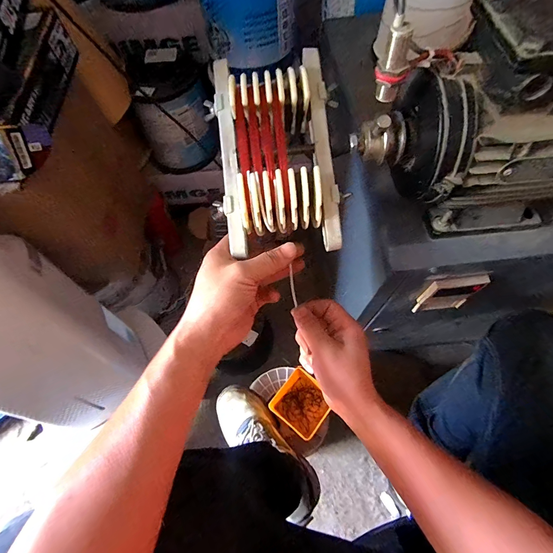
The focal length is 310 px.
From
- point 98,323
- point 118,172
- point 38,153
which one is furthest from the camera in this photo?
point 118,172

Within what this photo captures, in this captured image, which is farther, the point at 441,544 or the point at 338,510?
the point at 338,510

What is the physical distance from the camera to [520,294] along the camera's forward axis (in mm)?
524

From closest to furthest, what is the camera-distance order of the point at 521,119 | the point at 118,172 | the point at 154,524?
the point at 154,524 → the point at 521,119 → the point at 118,172

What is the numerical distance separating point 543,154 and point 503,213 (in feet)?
0.289

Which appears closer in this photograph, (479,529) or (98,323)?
(479,529)

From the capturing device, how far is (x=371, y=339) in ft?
2.534

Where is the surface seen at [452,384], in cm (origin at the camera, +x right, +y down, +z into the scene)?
(33.6, 20.5, 59.8)

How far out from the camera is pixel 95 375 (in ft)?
1.904

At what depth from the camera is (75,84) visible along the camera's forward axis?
53.3cm

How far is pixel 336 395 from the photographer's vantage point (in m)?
0.306

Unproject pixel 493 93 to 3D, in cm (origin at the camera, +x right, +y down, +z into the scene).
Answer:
(17.9, -15.1, 25.8)

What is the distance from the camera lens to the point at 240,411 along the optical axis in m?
0.651

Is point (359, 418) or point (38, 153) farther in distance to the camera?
point (38, 153)

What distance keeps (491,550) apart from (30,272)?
0.614 m

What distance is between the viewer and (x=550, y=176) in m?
0.288

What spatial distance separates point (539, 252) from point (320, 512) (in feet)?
2.513

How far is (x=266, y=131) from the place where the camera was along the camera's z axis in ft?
0.957

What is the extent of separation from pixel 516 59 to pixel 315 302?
262mm

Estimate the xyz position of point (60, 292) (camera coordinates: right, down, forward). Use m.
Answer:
(-0.354, 0.027, 0.514)

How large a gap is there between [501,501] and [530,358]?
0.275 metres

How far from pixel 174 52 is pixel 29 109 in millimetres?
480

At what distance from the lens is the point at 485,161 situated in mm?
277
